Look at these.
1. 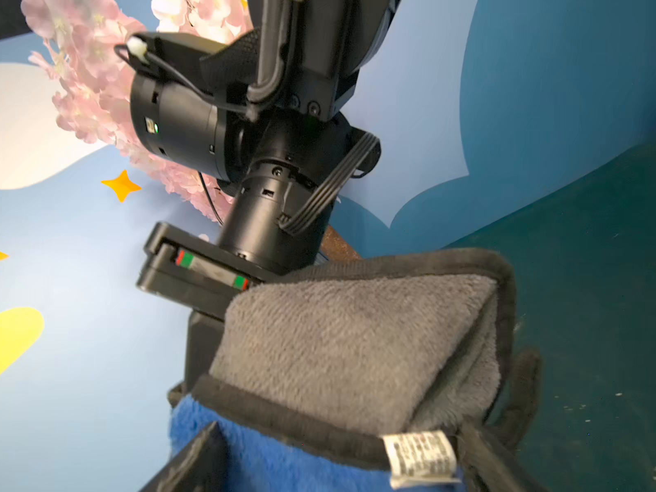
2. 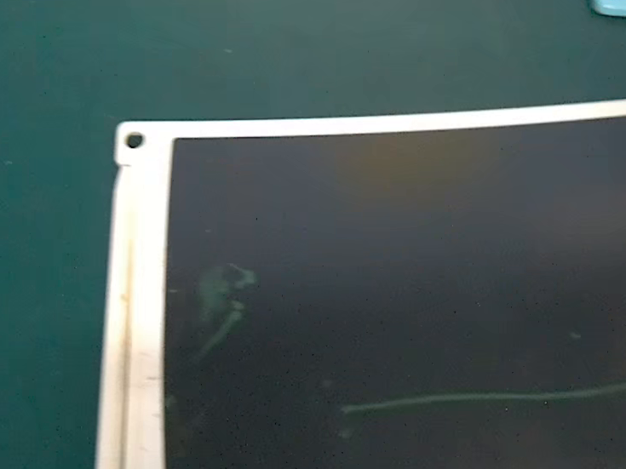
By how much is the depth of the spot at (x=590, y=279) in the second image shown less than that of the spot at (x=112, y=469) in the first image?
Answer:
22.9cm
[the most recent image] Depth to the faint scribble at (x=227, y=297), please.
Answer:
20.8cm
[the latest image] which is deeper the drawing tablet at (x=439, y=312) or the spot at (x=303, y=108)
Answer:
the spot at (x=303, y=108)
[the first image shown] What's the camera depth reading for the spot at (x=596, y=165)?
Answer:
39.2cm
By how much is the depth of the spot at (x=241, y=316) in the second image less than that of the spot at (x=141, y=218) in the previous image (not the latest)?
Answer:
39.6cm
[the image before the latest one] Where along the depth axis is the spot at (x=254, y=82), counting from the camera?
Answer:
14.3cm
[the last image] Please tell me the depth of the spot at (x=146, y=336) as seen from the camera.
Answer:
20.1cm
